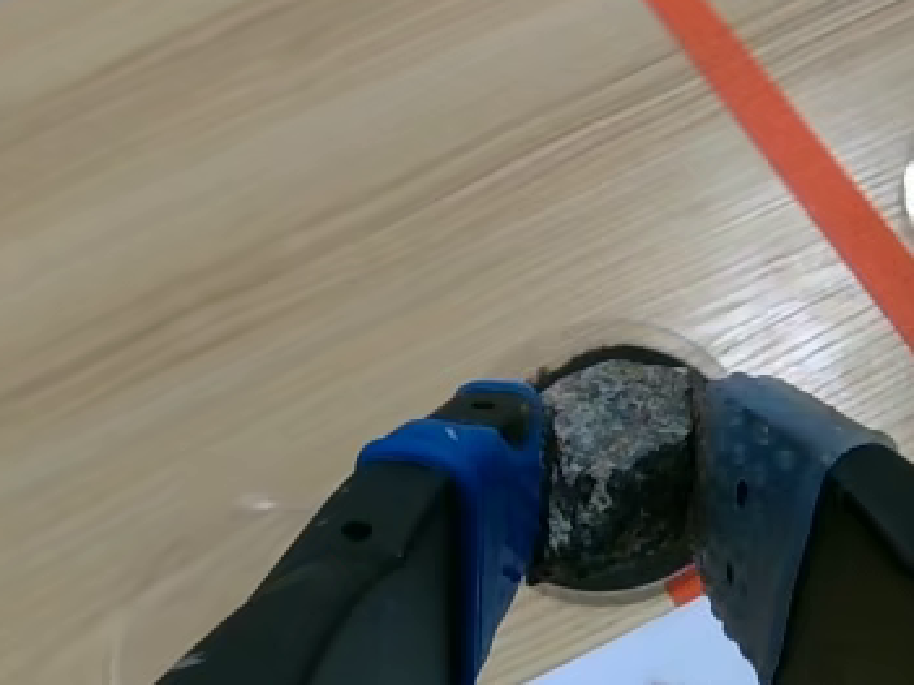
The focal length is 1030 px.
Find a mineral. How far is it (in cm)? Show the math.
Position in the image: (621, 454)
Opposite edges: (548, 465), (694, 473)
Apparent size = √((694 − 548)² + (473 − 465)²) = 146 px
True size ≈ 2.1 cm
Distance = focal length × true size / apparent size = 1030 × 2.1 / 146 = 14.8 cm
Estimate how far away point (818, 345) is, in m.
0.318
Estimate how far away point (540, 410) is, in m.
0.141
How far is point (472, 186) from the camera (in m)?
0.366
